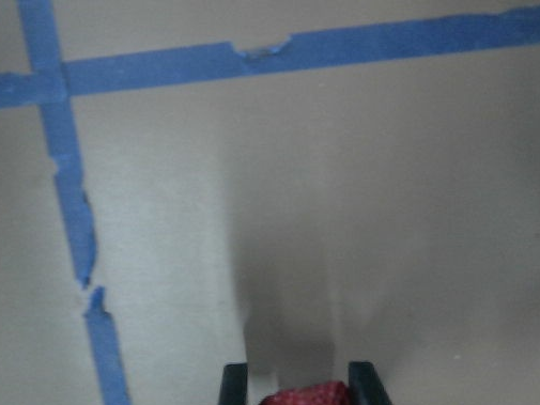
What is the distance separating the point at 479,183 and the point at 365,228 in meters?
0.035

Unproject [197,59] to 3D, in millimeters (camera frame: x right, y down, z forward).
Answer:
(-21, -41, 142)

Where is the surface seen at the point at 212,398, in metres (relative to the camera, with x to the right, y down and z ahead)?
(-0.019, 0.066, 0.166)

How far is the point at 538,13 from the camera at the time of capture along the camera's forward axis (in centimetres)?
13.5

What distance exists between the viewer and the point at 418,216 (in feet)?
0.488

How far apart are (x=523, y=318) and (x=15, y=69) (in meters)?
0.171

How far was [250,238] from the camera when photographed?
0.501ft

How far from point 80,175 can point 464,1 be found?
12.0 cm

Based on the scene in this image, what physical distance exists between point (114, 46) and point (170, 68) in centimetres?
1.7

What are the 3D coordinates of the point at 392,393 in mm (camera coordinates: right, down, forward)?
(40, 63, 162)

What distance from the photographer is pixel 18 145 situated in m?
0.149

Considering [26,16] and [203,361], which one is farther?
[203,361]

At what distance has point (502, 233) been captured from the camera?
0.149 m

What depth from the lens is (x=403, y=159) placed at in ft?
0.477

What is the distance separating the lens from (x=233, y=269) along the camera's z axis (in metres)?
0.155

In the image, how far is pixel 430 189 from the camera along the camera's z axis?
0.482 ft

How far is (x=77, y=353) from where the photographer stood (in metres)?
0.164

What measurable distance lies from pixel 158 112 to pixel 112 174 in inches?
0.94

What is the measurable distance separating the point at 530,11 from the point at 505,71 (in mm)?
16
